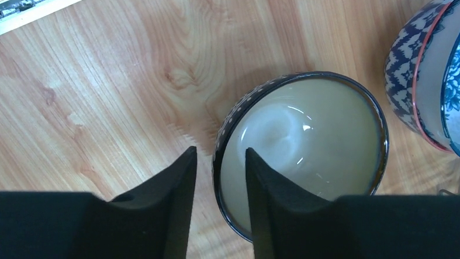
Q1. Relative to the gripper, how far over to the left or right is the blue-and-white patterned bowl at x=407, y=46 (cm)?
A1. right by 12.1 cm

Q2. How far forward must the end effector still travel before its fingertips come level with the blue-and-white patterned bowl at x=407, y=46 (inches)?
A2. 2.5 in

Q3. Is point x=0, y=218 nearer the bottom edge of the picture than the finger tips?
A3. yes

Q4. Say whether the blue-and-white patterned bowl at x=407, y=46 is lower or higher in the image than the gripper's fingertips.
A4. higher

